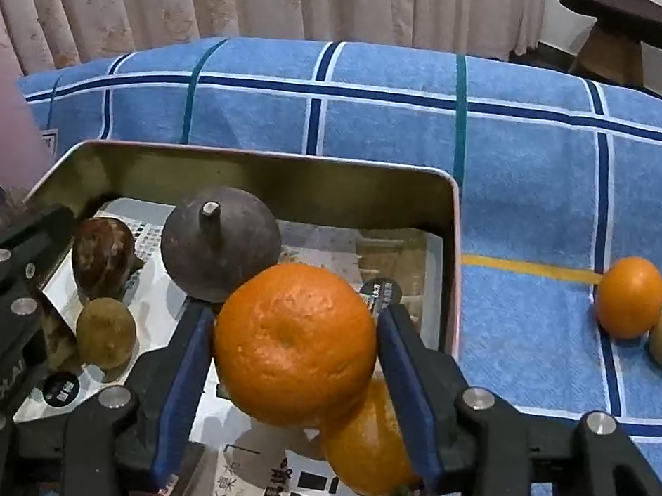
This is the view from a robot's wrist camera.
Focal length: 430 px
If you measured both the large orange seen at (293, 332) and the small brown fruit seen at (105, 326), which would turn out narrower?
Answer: The small brown fruit
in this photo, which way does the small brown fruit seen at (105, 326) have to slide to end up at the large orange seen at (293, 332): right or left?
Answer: Right
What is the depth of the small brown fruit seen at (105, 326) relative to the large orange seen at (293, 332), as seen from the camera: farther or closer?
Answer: Farther
